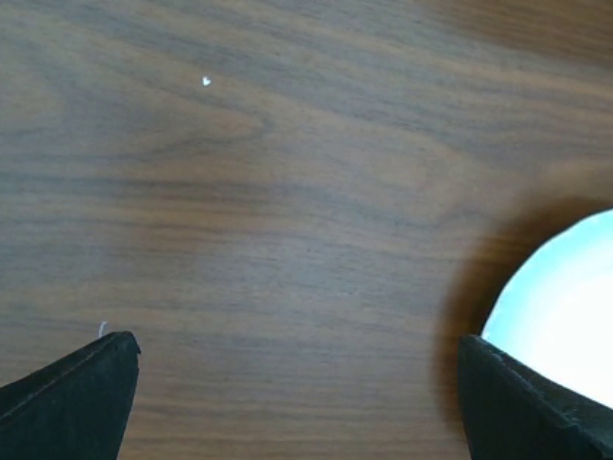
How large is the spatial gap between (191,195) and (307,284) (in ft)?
0.230

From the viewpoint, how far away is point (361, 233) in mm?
280

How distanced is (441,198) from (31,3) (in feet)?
0.658

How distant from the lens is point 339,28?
0.260 meters

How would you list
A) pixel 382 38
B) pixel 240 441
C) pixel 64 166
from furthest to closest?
pixel 240 441
pixel 382 38
pixel 64 166

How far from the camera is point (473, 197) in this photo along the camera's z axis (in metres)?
0.290

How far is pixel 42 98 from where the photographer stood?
0.784 feet

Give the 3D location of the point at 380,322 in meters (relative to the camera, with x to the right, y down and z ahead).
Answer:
(0.039, 0.048, 0.291)

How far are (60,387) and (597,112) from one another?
0.293 m

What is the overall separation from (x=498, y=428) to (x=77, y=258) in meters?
0.201

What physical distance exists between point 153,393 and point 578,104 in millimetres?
261

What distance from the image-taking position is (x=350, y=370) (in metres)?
0.292

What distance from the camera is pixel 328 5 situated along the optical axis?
0.257 meters

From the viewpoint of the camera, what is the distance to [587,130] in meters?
0.298

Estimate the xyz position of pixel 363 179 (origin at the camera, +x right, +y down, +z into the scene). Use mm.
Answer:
(28, -24, 275)

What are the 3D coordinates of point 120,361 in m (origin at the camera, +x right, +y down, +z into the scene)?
(-0.045, 0.032, 0.136)

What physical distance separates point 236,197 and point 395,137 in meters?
0.081

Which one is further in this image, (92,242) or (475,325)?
(475,325)

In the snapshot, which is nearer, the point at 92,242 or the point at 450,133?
the point at 92,242

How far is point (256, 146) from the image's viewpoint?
0.261 meters

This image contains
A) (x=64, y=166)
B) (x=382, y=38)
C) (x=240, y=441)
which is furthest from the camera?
(x=240, y=441)

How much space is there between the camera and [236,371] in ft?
0.914

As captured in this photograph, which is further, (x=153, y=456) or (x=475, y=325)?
(x=475, y=325)
